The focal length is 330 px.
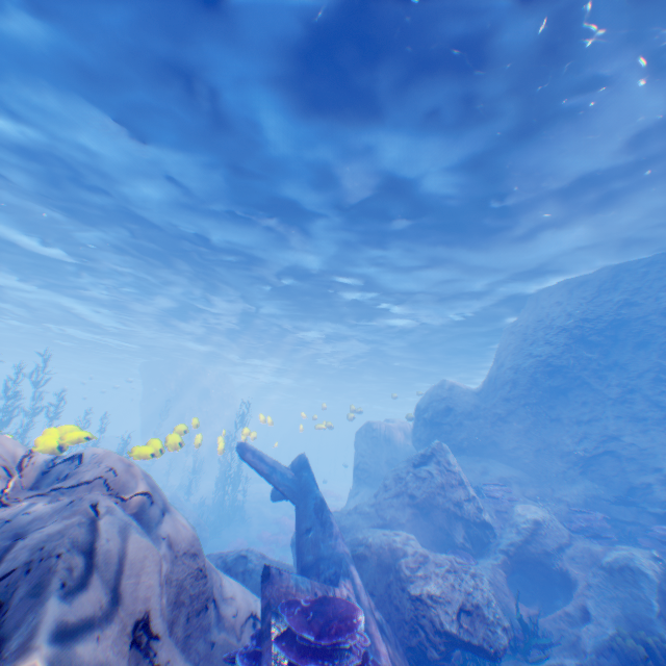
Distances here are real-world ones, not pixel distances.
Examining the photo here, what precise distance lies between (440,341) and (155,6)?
74.1ft

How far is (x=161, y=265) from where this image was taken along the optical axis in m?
17.4

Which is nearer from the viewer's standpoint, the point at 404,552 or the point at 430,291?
the point at 404,552

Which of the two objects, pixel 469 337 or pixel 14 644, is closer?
pixel 14 644

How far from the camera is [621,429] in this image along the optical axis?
41.3 ft

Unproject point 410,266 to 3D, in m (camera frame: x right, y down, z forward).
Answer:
(3.57, -3.04, 15.34)

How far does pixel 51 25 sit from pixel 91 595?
10.9m

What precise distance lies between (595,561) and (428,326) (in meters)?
14.5

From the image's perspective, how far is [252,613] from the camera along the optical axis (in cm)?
620

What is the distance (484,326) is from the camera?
21.2m

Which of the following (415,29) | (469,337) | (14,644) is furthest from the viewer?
(469,337)

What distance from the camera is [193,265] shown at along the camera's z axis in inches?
672

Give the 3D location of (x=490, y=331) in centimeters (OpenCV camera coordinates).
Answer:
(1038, -10, 2192)

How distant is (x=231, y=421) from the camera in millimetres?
41562

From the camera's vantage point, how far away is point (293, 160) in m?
10.2

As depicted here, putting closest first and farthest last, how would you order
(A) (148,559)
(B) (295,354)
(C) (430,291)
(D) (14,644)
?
(D) (14,644), (A) (148,559), (C) (430,291), (B) (295,354)

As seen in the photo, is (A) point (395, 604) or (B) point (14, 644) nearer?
(B) point (14, 644)

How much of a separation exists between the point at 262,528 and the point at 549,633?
2014 centimetres

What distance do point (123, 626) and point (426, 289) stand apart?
16532 millimetres

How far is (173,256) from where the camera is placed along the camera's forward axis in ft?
53.6

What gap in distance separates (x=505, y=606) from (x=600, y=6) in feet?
43.5

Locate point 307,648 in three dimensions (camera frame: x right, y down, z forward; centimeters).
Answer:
(-33, 411, 434)

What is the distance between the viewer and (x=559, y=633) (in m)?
7.35
